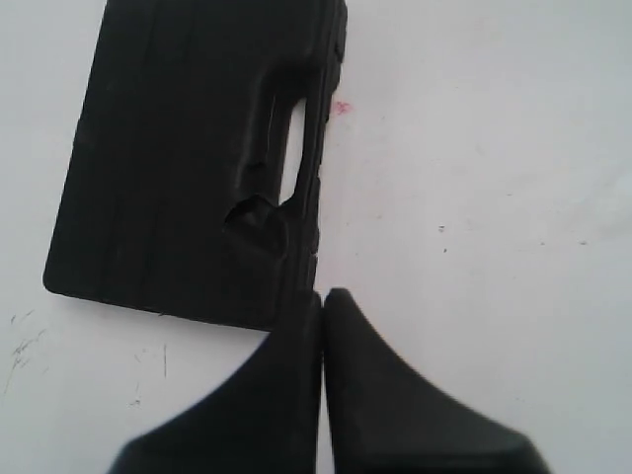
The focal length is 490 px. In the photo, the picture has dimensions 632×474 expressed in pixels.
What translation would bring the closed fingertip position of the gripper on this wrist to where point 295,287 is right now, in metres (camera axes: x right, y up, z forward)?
(-0.014, -0.014, 0.206)

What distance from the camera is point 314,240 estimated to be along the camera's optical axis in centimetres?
35.2

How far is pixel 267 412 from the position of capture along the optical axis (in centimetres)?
6.5

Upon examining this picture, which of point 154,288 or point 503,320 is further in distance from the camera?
point 154,288

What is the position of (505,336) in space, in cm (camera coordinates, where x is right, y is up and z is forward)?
(12.3, -7.7, 31.6)

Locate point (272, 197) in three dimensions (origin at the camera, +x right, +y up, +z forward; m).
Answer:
(-0.032, 0.015, 0.367)

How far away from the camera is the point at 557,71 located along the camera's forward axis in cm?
33.7

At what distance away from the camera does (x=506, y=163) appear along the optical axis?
0.337 metres

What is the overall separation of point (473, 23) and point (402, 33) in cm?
5.3

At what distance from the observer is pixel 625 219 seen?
0.306 meters

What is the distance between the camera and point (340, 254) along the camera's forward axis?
1.194 ft

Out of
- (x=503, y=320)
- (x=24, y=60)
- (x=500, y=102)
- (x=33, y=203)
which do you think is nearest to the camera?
(x=503, y=320)

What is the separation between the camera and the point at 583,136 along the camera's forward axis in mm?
323

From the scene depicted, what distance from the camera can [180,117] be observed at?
1.208 feet

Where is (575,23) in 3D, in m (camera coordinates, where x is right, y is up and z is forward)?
(0.180, 0.134, 0.339)

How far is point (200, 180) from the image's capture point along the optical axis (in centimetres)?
35.2

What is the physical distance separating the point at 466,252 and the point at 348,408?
28.4cm

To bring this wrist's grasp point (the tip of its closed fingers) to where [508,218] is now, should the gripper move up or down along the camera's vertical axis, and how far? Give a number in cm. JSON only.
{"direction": "up", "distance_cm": 3.2}

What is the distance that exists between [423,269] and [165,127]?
8.58 inches

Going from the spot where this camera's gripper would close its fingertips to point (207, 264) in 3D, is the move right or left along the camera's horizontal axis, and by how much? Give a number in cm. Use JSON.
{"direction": "left", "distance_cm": 7.6}

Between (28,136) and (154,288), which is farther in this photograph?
(28,136)

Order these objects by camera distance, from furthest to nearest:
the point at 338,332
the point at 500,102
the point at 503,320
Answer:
the point at 500,102 > the point at 503,320 > the point at 338,332

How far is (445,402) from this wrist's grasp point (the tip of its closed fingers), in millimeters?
54

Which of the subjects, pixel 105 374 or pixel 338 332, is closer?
pixel 338 332

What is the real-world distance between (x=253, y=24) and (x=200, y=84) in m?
0.059

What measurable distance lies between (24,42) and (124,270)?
1.057ft

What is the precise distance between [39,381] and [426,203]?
14.47 inches
